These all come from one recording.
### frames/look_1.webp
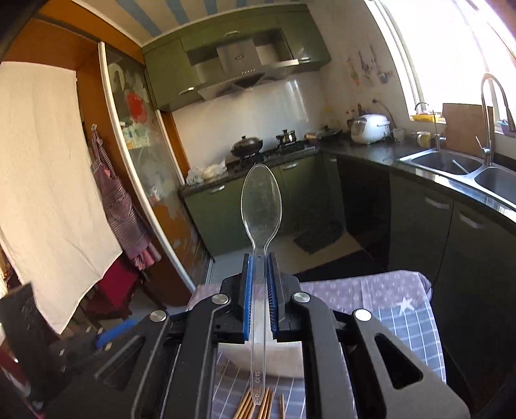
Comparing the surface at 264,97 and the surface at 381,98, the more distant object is the surface at 264,97.
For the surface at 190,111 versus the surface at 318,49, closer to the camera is the surface at 318,49.
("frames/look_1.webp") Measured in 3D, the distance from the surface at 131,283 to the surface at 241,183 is 1.22 m.
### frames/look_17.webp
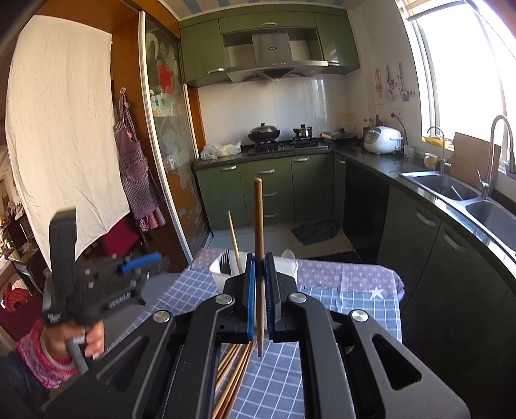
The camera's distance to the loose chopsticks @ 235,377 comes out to 0.26 m.
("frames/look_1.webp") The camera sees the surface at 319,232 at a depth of 1.85 m.
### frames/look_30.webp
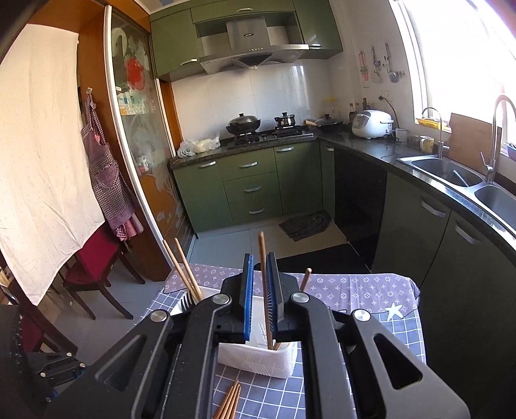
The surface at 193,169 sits 1.59 m from the camera.
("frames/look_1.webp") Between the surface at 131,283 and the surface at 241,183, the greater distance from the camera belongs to the surface at 241,183.
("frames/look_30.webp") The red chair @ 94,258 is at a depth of 0.94 m.
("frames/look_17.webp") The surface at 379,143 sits 1.23 m from the camera.
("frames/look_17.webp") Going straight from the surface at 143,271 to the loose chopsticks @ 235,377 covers 0.25 m.
